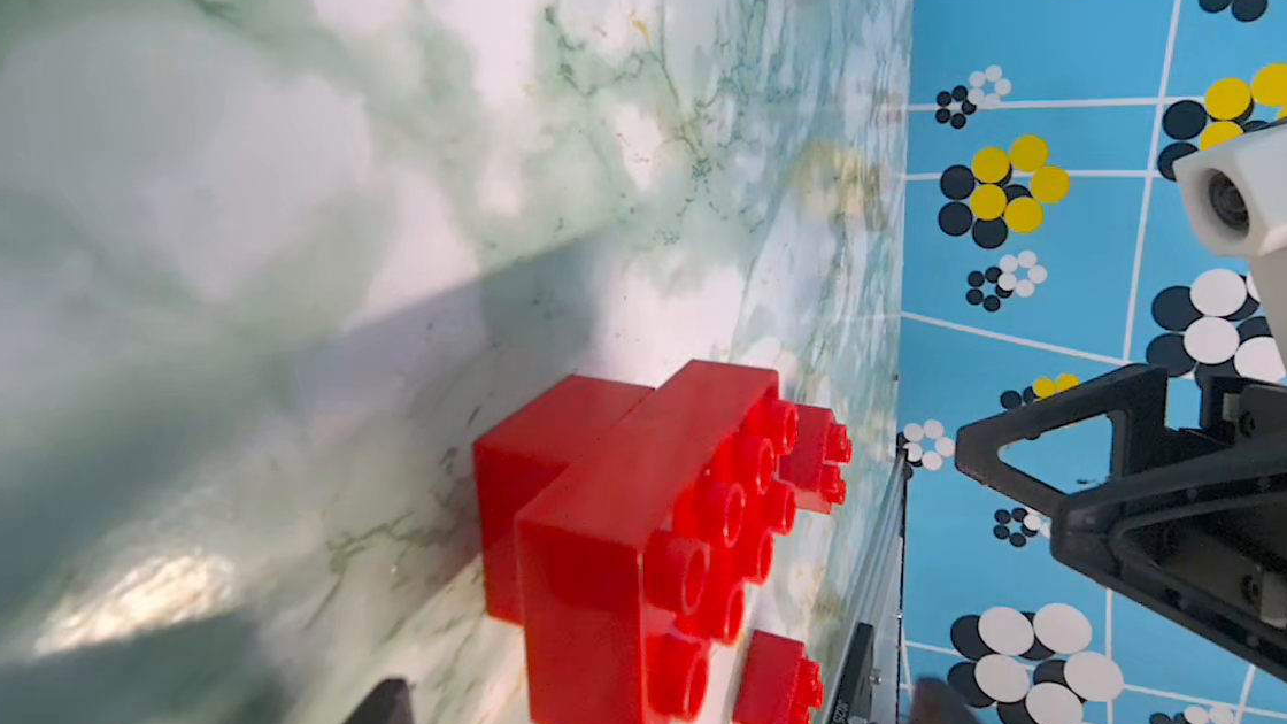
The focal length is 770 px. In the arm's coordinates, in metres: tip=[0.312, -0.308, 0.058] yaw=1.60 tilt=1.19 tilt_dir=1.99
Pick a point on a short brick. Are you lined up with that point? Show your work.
Short brick: at (537, 447)
Where the gripper would land if lowered vertically: (382, 645)
Error right in the image ~ 0.025 m
Error up in the image ~ 0.021 m
Image right, in the arm's axes = (cos(yaw), sin(yaw)) = (cos(1.60), sin(1.60)) = (-0.029, 1.000)
Image up, in the arm's axes = (-sin(yaw), cos(yaw)) = (-1.000, -0.029)
Move = error right * image right + error up * image up = 0.025 * (-0.029, 1.000) + 0.021 * (-1.000, -0.029) = (-0.022, 0.024) m
Target = tip + move = (0.312, -0.308) + (-0.022, 0.024) = (0.290, -0.284) m
Distance to move = sqrt((-0.022)**2 + 0.024**2) = 0.033 m
Lined up (within 0.02 m)? 0.033 >= 0.02, so no
